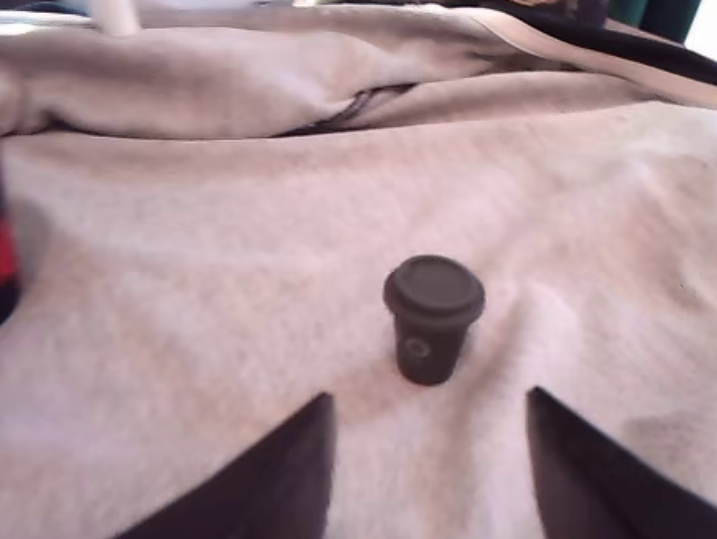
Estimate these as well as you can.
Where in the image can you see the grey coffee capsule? (434, 318)
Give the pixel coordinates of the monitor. monitor not found
